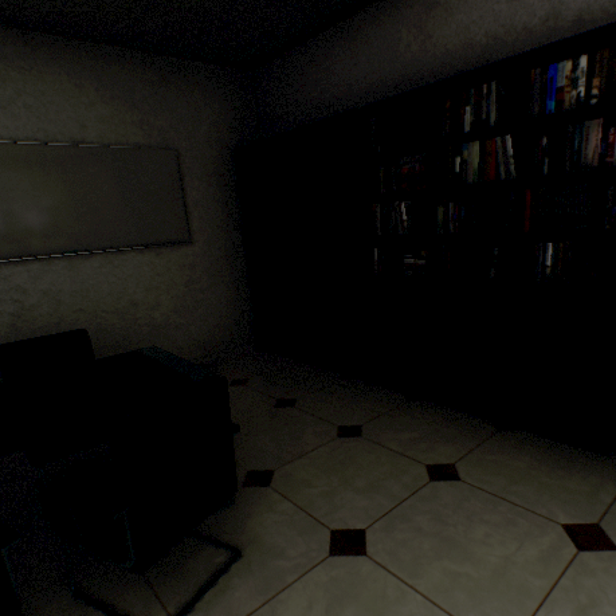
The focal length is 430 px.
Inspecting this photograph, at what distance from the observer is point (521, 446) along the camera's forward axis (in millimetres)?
2513

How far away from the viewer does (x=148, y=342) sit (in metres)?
4.42

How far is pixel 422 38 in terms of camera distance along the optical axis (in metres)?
3.26

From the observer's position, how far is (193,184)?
15.0 feet

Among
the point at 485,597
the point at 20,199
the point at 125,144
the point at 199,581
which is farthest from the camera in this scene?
the point at 125,144

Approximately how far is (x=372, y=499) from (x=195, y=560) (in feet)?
2.96

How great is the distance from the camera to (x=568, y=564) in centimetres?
162

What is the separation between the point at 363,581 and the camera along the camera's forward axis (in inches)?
65.1

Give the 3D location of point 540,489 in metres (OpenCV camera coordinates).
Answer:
(1.21, 0.95, 2.10)

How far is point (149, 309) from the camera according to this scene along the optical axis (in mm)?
4403

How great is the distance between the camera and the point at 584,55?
2187mm

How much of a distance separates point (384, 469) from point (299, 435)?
71 centimetres

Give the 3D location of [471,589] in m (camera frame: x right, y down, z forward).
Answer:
(0.64, 1.10, 1.56)

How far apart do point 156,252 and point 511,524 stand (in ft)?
12.6

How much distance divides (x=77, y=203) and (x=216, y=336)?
6.04ft

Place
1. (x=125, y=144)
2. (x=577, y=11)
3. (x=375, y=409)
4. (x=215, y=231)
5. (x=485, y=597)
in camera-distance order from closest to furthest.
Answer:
(x=485, y=597), (x=577, y=11), (x=375, y=409), (x=125, y=144), (x=215, y=231)

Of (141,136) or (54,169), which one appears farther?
(141,136)

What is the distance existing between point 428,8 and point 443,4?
123 mm

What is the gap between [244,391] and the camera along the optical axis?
12.6ft

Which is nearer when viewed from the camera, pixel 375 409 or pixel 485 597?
pixel 485 597

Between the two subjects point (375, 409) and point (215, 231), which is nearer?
point (375, 409)

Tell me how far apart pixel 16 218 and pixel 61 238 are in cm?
33

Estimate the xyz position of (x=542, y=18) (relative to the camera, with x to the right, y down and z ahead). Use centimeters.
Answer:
(140, -169, 262)
